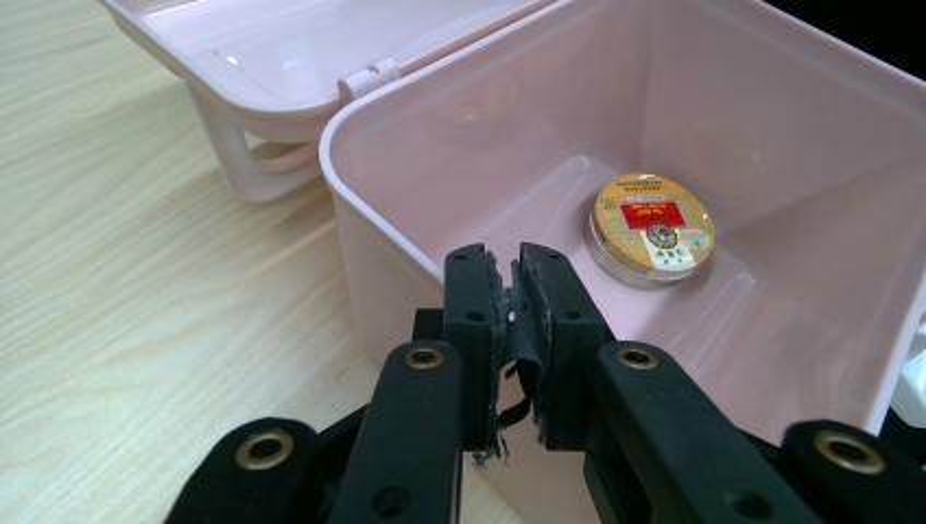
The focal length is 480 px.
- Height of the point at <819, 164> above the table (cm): 8
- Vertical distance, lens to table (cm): 23
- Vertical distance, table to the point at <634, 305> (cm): 0
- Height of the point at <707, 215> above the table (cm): 3
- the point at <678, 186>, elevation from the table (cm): 3
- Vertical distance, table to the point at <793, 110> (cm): 10
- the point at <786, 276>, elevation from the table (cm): 2
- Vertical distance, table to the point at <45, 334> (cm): 0
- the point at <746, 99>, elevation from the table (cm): 9
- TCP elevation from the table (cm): 13
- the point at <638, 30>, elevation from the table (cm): 9
